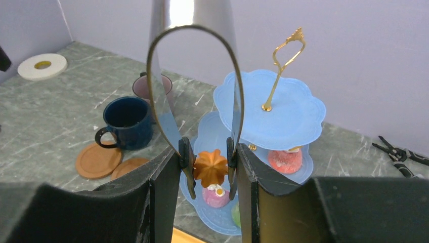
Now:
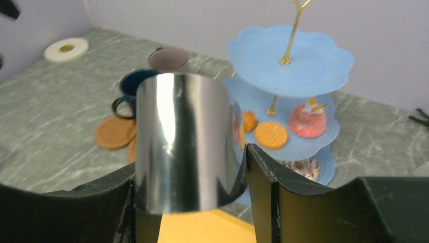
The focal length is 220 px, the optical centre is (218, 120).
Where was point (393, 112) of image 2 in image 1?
[360, 139]
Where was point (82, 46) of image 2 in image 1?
[60, 63]
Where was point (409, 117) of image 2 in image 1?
[372, 144]
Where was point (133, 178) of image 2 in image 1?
on the gripper
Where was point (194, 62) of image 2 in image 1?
[176, 84]
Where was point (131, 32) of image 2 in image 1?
[113, 49]
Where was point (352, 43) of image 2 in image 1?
[325, 77]
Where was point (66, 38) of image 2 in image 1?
[42, 53]
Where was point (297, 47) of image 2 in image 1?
[277, 92]
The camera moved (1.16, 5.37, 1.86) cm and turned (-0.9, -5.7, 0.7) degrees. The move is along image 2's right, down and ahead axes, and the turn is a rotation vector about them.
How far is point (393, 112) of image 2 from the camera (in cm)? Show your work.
Match in image 1: (360, 139)
Lens distortion: small
Corrected for the turn = (360, 139) rotated by (0.9, 5.7, -0.7) degrees = (393, 135)
Parallax in y = 135 − 112 = 23 px
Pixels from centre = 135 − 120 = 15 px
Depth = (focal length × move down − pixels from centre × move ahead) ÷ parallax = (220 × 5.37 − 15 × 1.86) ÷ 23 = (1181.4 − 27.9) ÷ 23 = 1153.5 ÷ 23 = 50.2 cm
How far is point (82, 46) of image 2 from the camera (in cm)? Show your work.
Match in image 1: (60, 63)
Lens distortion: small
Corrected for the turn = (60, 63) rotated by (0.9, 5.7, -0.7) degrees = (90, 65)
Parallax in y = 65 − 46 = 19 px
Pixels from centre = 65 − 120 = -55 px
Depth = (focal length × move down − pixels from centre × move ahead) ÷ parallax = (220 × 5.37 − (-55) × 1.86) ÷ 19 = (1181.4 − (-102.3)) ÷ 19 = 1283.7 ÷ 19 = 67.6 cm
